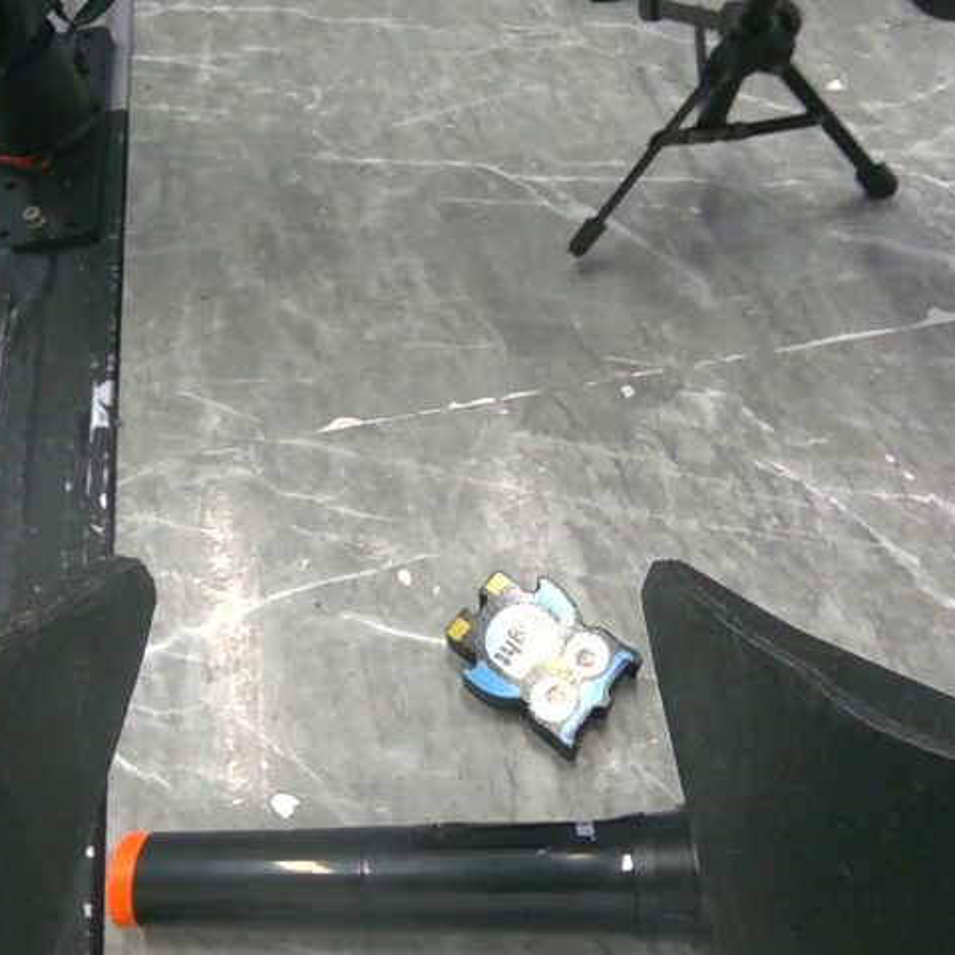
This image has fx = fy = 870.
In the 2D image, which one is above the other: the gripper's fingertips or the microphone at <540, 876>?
the gripper's fingertips

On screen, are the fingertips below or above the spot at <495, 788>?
above

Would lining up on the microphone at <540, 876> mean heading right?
yes

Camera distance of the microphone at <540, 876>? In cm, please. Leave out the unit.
29.1

